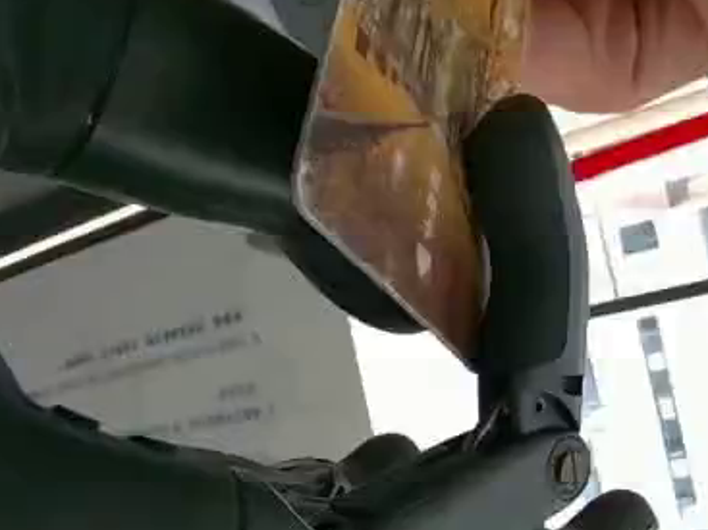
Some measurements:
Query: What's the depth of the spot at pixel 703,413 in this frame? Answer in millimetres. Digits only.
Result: 3393
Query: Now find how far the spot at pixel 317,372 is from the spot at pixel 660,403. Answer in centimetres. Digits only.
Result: 151.5
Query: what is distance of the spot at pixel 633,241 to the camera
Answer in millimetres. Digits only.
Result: 3610
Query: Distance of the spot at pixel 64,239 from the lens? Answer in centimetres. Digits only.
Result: 406.5
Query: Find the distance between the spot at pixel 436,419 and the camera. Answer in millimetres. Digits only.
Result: 3462
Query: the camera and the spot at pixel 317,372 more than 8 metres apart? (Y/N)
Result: N
